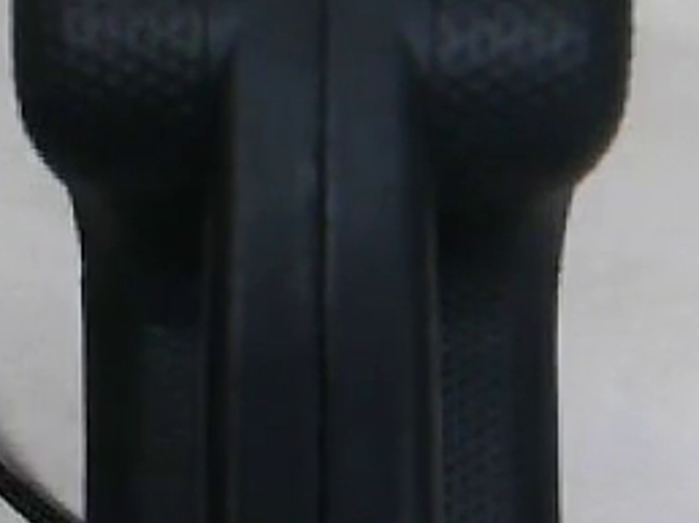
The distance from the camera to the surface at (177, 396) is 131mm.
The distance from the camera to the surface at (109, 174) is 120mm.
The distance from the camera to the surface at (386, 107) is 114mm.
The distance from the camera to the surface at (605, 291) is 329mm.
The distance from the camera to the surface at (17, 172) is 319mm.
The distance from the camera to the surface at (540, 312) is 137mm.
